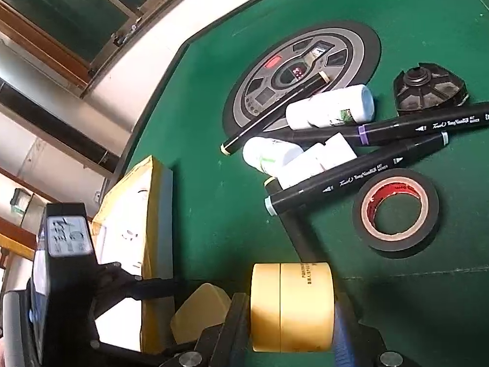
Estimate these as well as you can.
Which is nearer to us in this shot, the black tape roll located at (394, 181) or the yellow tape roll located at (290, 296)?
Answer: yellow tape roll
Give me the width of the yellow tape roll located at (290, 296), please. Answer in cm. Digits only.
Answer: 2.9
